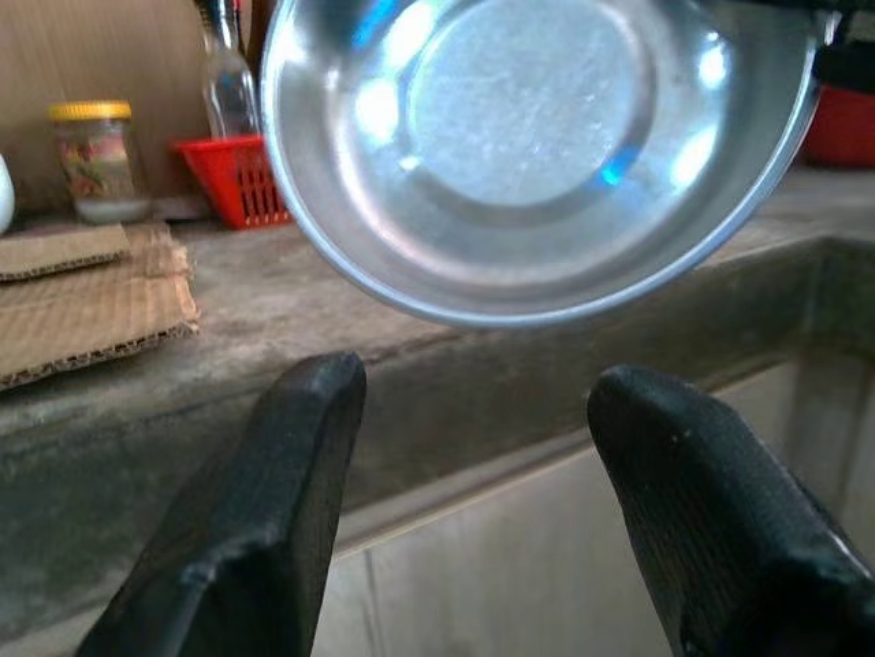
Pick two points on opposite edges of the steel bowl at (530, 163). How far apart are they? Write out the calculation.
Real size ≈ 15.2 cm
Endpoints: (272, 163), (788, 163)
Size in the image = 788 - 272 = 516 px
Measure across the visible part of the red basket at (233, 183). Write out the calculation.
Real size ≈ 8.5 cm
Endpoints: (217, 139), (250, 228)
Size in the image = √((250 - 217)² + (228 - 139)²) = 95 px
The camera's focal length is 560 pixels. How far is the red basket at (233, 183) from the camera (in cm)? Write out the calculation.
Distance from the camera = focal length · real size / size in the image = 560 · 8.5 / 95 = 50.1 cm
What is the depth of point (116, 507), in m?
0.21
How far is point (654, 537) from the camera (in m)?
0.08
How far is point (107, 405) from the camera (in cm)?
20.6
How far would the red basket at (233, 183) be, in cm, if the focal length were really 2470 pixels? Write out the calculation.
Distance from the camera = focal length · real size / size in the image = 2470 · 8.5 / 95 = 221.0 cm
